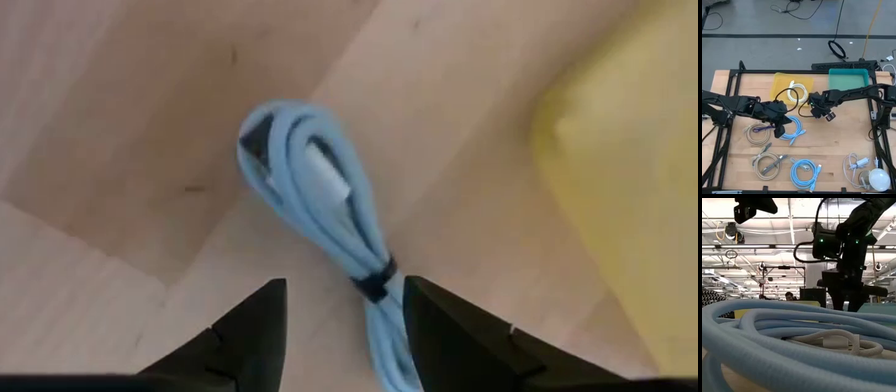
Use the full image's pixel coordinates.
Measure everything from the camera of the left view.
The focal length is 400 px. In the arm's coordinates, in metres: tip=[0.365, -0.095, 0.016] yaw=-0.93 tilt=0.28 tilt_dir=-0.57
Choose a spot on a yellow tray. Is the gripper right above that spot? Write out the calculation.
Yellow tray: pixel (631, 173)
Going straight down, the gripper lands at: (319, 264)
Error right in the image: about 0.119 m
Error up in the image: about 0.027 m
Image right, in the arm's axes = (cos(yaw), sin(yaw)) = (cos(-0.93), sin(-0.93)) = (0.598, -0.802)
Image up, in the arm's axes = (-sin(yaw), cos(yaw)) = (0.802, 0.598)
Move = error right * image right + error up * image up = 0.119 * (0.598, -0.802) + 0.027 * (0.802, 0.598) = (0.093, -0.079) m
Target = tip + move = (0.365, -0.095) + (0.093, -0.079) = (0.458, -0.174) m
Length of the move = sqrt(0.093^2 + (-0.079)^2) = 0.122 m
Lined up (within 0.02 m)? 0.122 >= 0.02, so no
